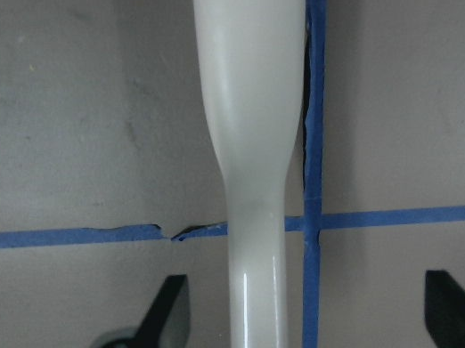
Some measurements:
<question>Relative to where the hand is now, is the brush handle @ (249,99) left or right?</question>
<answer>Going by the photo, left.</answer>
